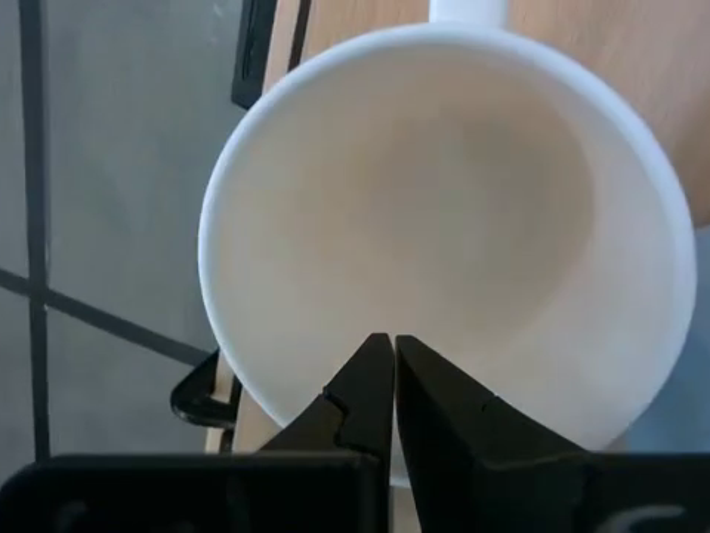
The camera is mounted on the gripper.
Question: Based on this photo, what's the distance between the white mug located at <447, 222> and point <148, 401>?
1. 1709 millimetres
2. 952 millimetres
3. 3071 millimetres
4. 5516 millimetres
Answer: 1

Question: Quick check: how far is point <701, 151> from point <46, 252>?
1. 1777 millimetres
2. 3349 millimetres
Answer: 1

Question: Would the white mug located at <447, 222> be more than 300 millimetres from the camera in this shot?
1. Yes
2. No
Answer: 2

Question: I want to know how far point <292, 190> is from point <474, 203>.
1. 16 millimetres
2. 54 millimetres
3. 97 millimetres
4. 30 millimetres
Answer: 2

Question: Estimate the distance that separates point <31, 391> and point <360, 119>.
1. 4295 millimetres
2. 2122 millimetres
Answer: 2

